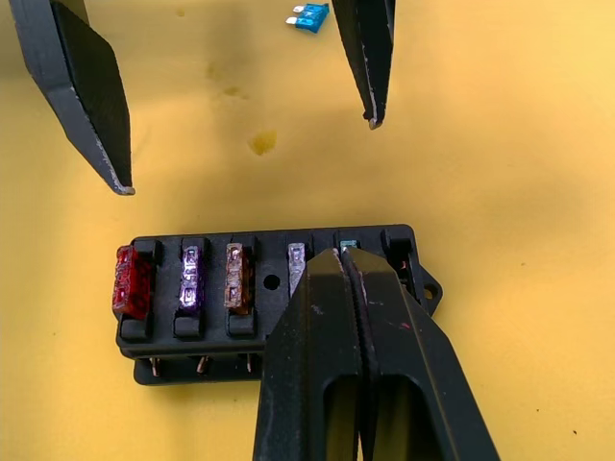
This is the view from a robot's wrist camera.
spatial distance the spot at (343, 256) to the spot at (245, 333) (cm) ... 3.4
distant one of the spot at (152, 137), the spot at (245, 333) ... spot at (152, 137)
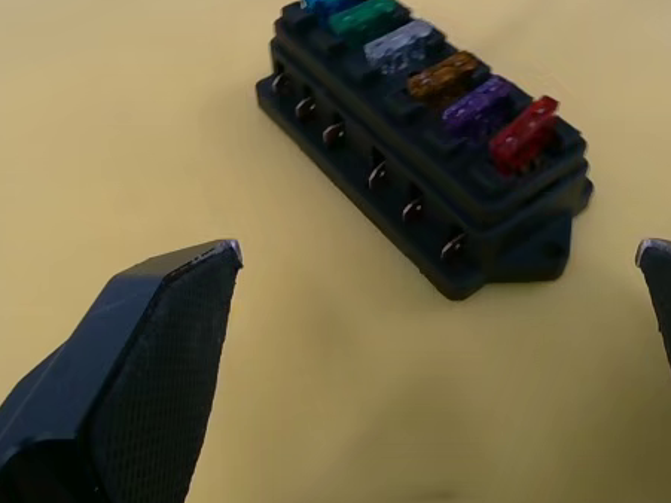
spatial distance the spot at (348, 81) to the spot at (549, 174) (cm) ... 5.8
